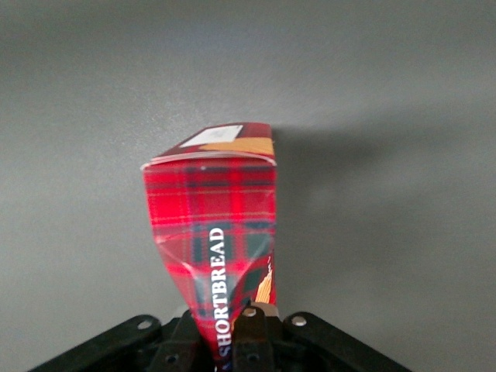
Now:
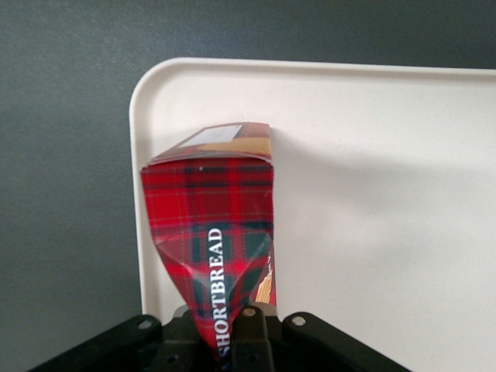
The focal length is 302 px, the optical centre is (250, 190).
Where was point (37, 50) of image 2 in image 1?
[453, 104]
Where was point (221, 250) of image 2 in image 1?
moved
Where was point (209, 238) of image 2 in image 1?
moved
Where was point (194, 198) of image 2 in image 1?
moved
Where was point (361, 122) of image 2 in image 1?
out of view
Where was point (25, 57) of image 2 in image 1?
[444, 114]
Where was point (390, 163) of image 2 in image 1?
out of view
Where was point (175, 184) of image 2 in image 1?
moved
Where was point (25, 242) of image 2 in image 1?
[459, 272]
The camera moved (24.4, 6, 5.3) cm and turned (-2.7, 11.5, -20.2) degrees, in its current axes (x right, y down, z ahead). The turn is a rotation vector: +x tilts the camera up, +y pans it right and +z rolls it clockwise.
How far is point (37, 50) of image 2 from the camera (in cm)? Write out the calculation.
Same point in image 1: (453, 104)
Lens distortion: small
Corrected for the turn = (453, 104) rotated by (2.7, -11.5, 20.2) degrees = (394, 157)
Shift in x = 394 - 37 = 357 px
Pixels from centre = 394 - 250 = 144 px
Depth = (focal length · move right - pixels from centre · move ahead) / shift = (302 · 24.4 - 144 · 5.3) / 357 = (7368.8 - 763.2) / 357 = 6605.6 / 357 = 18.5 cm
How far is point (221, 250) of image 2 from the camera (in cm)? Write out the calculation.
Same point in image 1: it moved, so can't triangulate
Depth ≈ 9.0 cm
